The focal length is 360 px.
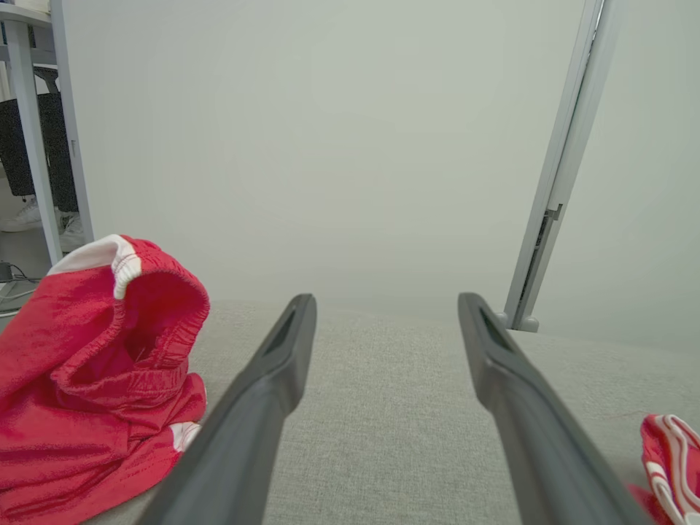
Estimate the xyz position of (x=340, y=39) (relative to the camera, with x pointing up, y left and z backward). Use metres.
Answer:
(0.398, 0.015, -0.653)

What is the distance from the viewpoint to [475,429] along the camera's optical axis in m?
0.272

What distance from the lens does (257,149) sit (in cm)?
74.4

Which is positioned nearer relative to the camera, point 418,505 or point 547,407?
point 547,407

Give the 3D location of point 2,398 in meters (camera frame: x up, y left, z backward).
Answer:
(-0.079, 0.203, -0.219)

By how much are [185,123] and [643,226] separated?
94.5cm

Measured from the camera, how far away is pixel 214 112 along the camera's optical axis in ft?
2.405

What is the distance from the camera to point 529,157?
2.175ft

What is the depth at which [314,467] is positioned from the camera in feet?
0.794

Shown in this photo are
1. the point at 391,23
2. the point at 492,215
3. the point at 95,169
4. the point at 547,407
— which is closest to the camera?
the point at 547,407

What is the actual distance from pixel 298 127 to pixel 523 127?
430 millimetres

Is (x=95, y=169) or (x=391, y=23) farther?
(x=95, y=169)

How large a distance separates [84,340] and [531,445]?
25.6 cm

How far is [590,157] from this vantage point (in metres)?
0.639

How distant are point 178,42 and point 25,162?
1.421 meters

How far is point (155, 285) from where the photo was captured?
0.233m

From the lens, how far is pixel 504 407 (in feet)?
0.218

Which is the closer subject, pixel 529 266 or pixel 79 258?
pixel 79 258

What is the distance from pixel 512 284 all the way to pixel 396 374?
0.519 m

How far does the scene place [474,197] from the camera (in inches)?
27.75

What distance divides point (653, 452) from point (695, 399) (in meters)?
0.209

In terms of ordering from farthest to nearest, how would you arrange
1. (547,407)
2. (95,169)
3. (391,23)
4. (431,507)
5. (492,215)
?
(95,169), (492,215), (391,23), (431,507), (547,407)

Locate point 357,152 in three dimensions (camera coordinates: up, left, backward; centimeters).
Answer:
(21.6, -1.6, -71.3)
